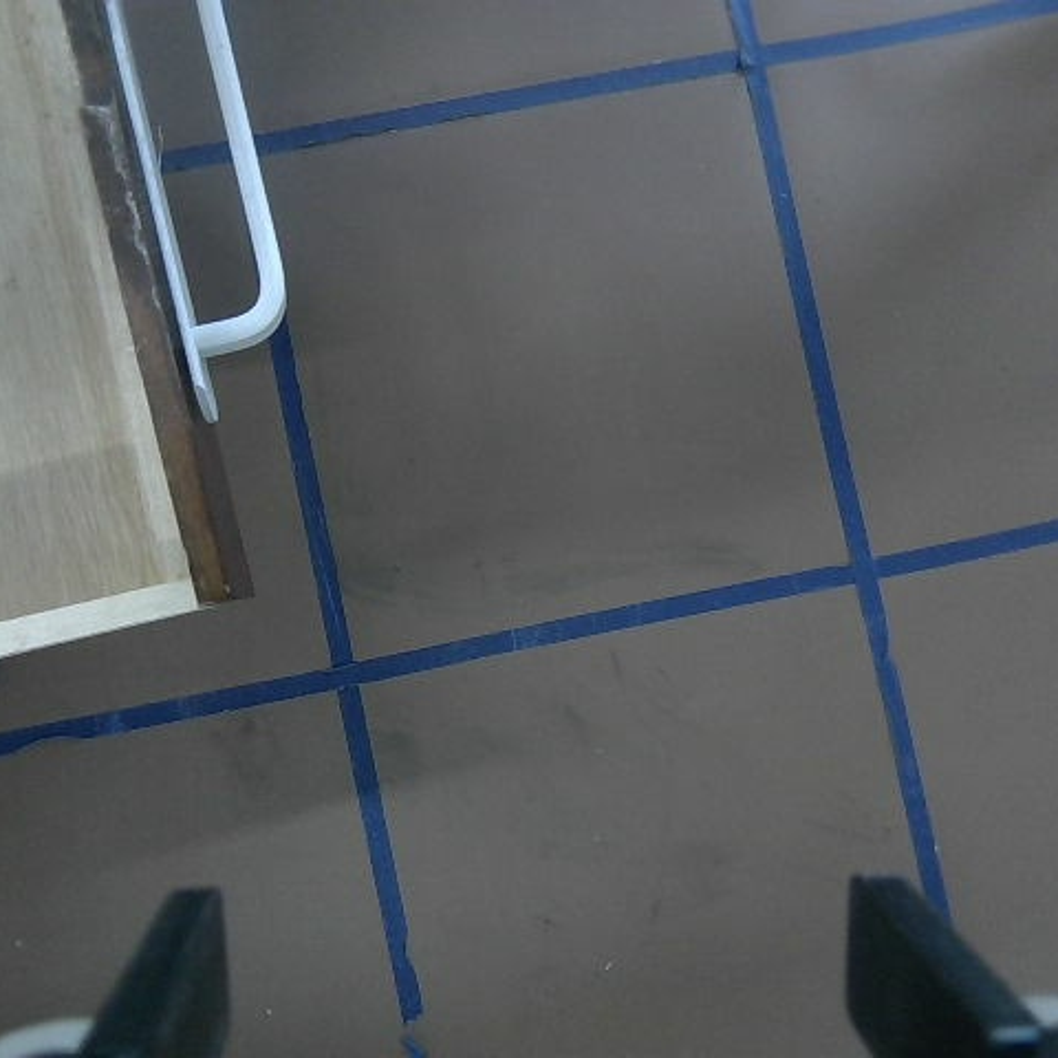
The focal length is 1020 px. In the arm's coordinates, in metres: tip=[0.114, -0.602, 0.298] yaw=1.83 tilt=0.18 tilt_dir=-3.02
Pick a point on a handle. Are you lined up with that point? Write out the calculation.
Handle: at (212, 340)
Where the gripper would land: (466, 718)
Error right in the image: about -0.082 m
Error up in the image: about 0.129 m
Image right, in the arm's axes = (cos(yaw), sin(yaw)) = (cos(1.83), sin(1.83)) = (-0.256, 0.967)
Image up, in the arm's axes = (-sin(yaw), cos(yaw)) = (-0.967, -0.256)
Move = error right * image right + error up * image up = -0.082 * (-0.256, 0.967) + 0.129 * (-0.967, -0.256) = (-0.104, -0.112) m
Goal = tip + move = (0.114, -0.602) + (-0.104, -0.112) = (0.010, -0.714) m
Distance to move = sqrt((-0.104)^2 + (-0.112)^2) = 0.153 m
Lined up (within 0.02 m)? 0.153 >= 0.02, so no
